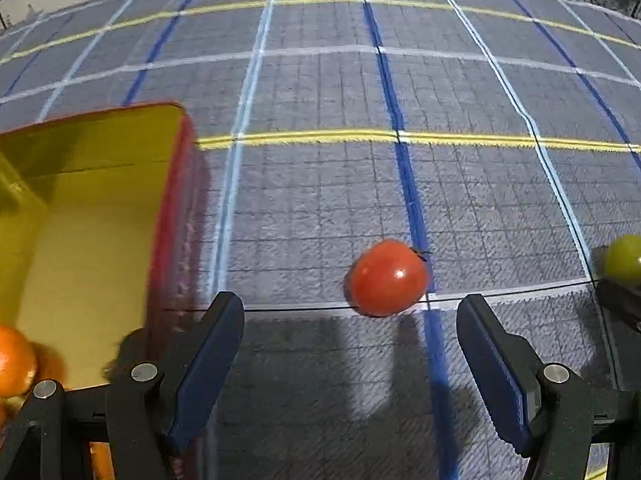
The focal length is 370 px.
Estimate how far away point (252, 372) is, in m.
0.147
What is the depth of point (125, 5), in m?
0.372
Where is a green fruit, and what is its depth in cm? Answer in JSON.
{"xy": [632, 261], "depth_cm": 15.1}
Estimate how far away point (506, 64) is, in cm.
29.8
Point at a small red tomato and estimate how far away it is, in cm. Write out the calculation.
Pixel: (388, 277)
Endpoints: (358, 309), (415, 252)
Apparent size = √((415 − 358)² + (309 − 252)²) = 81 px
Physical size ≈ 3.5 cm
Depth = focal length × physical size / apparent size = 370 × 3.5 / 81 = 16.0 cm
